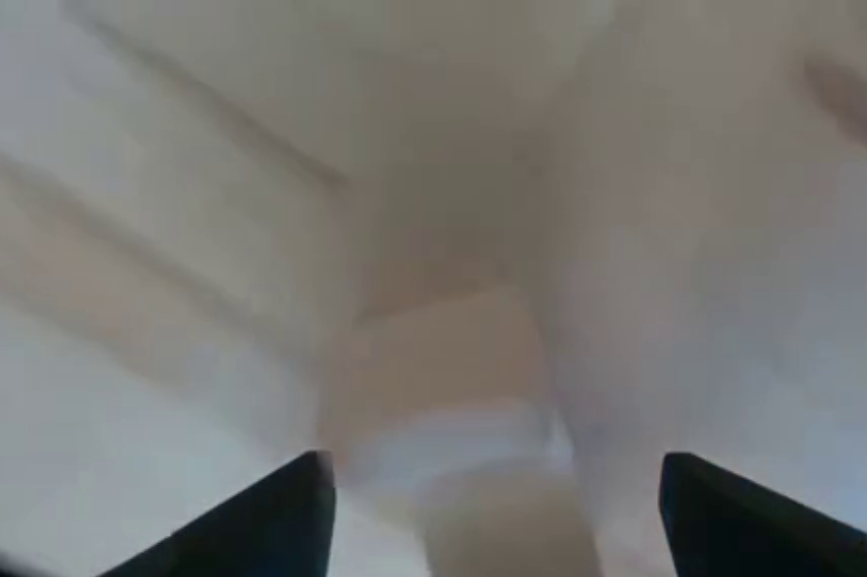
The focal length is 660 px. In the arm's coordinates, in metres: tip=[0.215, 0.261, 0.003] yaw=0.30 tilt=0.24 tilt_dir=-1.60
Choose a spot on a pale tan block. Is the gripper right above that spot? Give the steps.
Pale tan block: at (468, 506)
Where the gripper would land: (507, 422)
Error right in the picture ≈ -0.007 m
Error up in the picture ≈ -0.012 m
Picture right, in the arm's axes = (cos(yaw), sin(yaw)) = (cos(0.30), sin(0.30)) = (0.955, 0.296)
Picture up, in the arm's axes = (-sin(yaw), cos(yaw)) = (-0.296, 0.955)
Move = error right · picture right + error up · picture up = -0.007 · (0.955, 0.296) + (-0.012) · (-0.296, 0.955) = (-0.003, -0.014) m
New position = tip + move = (0.215, 0.261) + (-0.003, -0.014) = (0.212, 0.247) m
Distance to move = √((-0.003)² + (-0.014)²) = 0.014 m
Lined up (within 0.02 m)? 0.014 < 0.02, so yes
